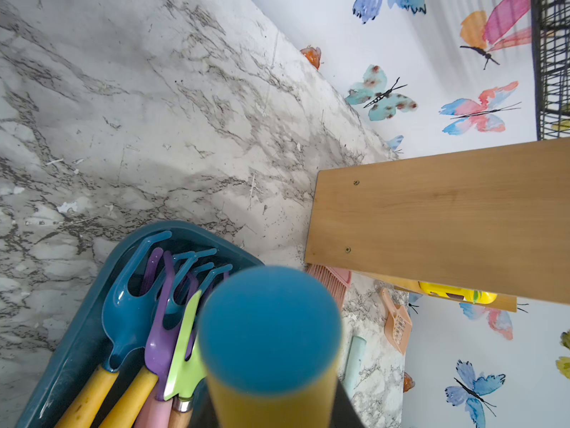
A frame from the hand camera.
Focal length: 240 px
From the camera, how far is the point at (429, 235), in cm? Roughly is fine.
29 cm
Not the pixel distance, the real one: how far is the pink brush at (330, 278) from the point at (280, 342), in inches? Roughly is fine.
15 in
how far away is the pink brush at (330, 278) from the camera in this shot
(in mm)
422 mm
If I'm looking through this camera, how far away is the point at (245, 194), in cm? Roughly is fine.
32 cm
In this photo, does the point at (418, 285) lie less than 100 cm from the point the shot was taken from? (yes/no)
Yes
